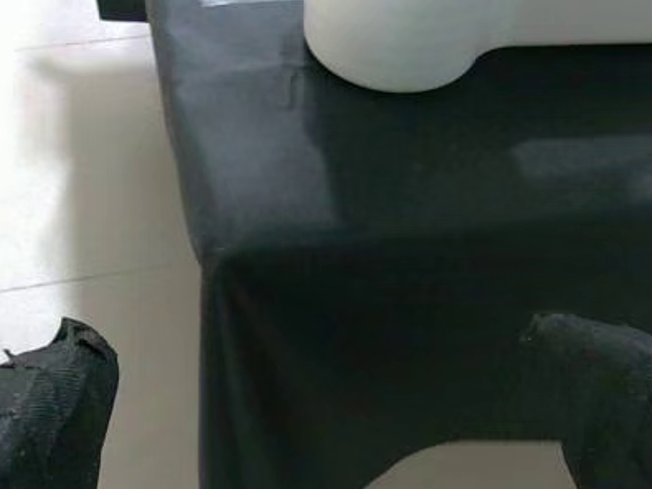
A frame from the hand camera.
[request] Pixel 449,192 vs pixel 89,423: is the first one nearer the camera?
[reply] no
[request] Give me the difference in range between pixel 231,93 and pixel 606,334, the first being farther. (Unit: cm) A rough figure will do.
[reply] about 21 cm
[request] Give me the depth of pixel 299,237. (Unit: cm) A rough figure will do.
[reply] about 26 cm
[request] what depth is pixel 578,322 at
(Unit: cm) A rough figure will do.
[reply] about 10 cm
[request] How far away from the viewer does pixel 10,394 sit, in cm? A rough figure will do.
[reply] about 7 cm
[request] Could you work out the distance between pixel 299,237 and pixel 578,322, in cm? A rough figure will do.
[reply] about 16 cm
